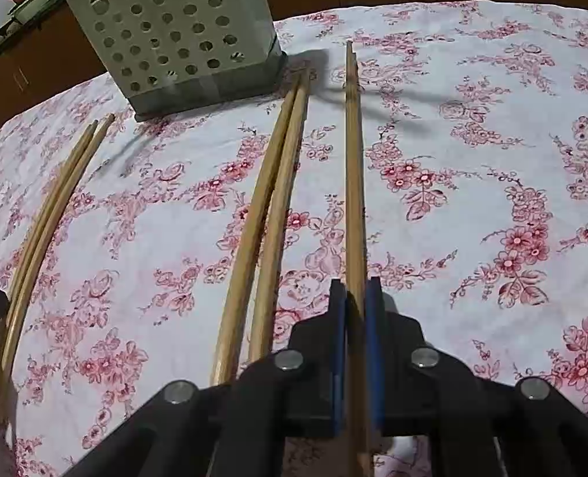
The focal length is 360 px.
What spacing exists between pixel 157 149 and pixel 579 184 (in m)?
0.255

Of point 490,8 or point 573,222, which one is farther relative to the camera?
point 490,8

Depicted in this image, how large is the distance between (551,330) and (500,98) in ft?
0.468

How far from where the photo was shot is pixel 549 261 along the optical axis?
0.115m

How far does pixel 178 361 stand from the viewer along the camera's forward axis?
140mm

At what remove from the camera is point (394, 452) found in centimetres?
9.8

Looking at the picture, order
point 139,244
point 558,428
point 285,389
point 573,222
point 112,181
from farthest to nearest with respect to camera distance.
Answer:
point 112,181 → point 139,244 → point 573,222 → point 285,389 → point 558,428

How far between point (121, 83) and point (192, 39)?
79 mm

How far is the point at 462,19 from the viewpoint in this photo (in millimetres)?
239

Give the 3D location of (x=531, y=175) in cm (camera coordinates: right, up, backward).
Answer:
(11.1, 2.8, -13.9)

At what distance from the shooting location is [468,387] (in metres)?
0.066

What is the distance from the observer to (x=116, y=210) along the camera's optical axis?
0.680ft

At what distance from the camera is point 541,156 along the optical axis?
143mm

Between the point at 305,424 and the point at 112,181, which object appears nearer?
the point at 305,424

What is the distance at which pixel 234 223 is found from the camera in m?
0.173

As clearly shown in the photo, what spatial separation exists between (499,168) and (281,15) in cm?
137.6

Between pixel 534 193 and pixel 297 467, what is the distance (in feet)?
0.489

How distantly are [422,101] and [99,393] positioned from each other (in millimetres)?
234

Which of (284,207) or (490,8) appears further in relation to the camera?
(490,8)

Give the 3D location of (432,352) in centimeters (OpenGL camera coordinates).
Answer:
(3.2, -2.8, -7.9)

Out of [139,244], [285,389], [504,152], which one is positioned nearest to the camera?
[285,389]

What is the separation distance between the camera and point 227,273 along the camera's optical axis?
0.516 ft

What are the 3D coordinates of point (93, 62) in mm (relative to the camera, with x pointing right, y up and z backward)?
(-1076, 849, -1463)
